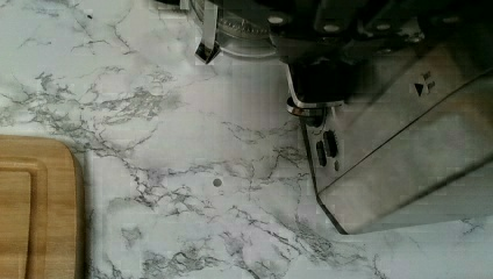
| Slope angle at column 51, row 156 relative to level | 3° |
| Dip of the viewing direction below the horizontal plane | 65° |
